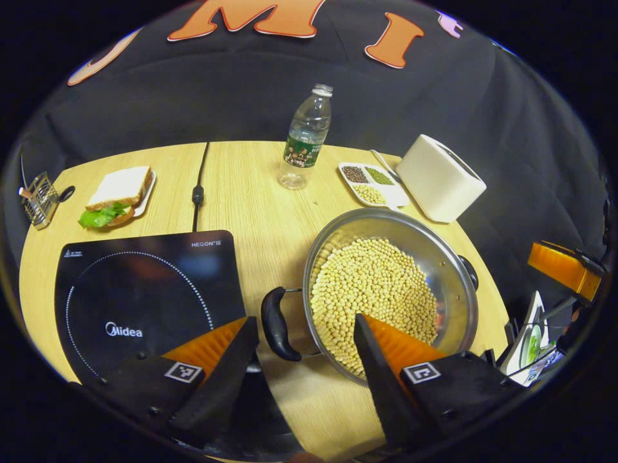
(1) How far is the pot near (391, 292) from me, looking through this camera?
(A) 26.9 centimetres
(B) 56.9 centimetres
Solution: (A)
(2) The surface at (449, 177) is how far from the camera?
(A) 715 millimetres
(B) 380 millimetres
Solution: (B)
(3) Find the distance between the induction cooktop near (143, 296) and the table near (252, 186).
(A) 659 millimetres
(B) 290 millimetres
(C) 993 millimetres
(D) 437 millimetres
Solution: (B)
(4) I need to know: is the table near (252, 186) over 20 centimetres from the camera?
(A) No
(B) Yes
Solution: (B)
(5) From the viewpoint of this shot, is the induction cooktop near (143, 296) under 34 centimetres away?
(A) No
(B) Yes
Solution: (B)
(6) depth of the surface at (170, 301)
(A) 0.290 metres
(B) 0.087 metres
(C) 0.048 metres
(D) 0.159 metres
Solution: (D)
